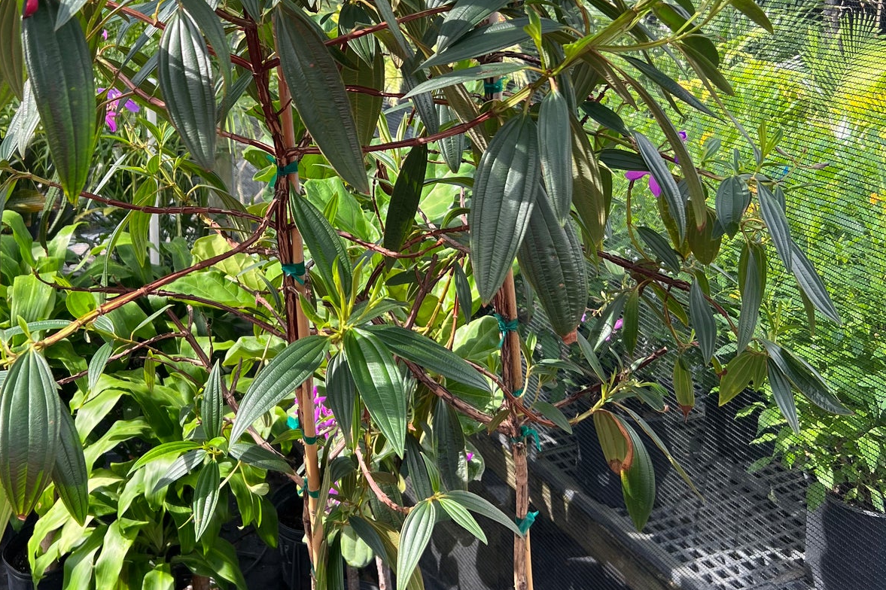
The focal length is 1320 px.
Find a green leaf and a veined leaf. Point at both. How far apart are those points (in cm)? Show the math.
Green leaf: at (62, 92), depth ≈ 87.7 cm
Veined leaf: at (319, 94), depth ≈ 100.6 cm
Difference in the image plane ≈ 16.8 cm
Depth difference = 100.6 − 87.7 = 12.9 cm
Distance = √(difference in the image plane² + depth difference²) = √(16.8² + 12.9²) = 21.2 cm
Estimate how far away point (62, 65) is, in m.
0.878
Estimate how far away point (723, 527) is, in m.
1.728
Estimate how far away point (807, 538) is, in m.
1.631
